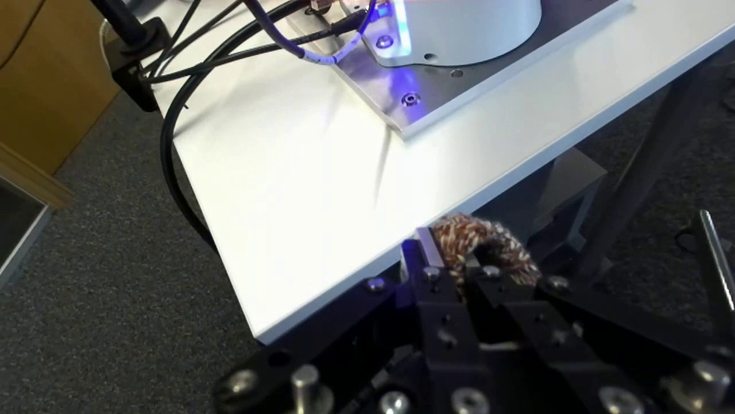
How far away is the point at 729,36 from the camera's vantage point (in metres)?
0.34

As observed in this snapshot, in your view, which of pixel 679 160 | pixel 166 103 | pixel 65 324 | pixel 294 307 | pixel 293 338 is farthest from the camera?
pixel 65 324

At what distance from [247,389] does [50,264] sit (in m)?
1.70

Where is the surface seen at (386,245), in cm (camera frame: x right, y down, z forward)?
(1.8, 2.8, 28.3)

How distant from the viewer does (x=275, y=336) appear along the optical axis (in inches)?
10.71

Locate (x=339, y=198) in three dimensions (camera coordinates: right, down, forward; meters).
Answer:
(-0.018, -0.007, 0.313)

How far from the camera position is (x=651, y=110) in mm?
1195

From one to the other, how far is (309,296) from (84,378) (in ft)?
3.98

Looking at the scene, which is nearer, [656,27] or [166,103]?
[656,27]

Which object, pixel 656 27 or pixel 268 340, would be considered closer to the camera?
pixel 268 340

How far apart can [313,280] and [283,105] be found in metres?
0.19

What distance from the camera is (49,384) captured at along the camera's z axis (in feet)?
3.71

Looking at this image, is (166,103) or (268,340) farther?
(166,103)

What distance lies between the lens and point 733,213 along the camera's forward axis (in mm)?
982

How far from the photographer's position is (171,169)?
411mm

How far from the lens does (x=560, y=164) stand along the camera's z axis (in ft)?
2.56

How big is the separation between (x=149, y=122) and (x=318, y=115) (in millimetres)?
1623

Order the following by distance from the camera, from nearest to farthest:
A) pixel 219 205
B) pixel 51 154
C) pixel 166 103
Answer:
pixel 219 205
pixel 166 103
pixel 51 154

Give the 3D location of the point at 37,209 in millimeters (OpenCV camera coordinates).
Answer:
(-1229, 10, 1493)

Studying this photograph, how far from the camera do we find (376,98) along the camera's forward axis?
1.160 feet

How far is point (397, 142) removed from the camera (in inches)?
13.06

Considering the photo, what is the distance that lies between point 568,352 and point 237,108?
0.38 m

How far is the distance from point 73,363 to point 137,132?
951mm
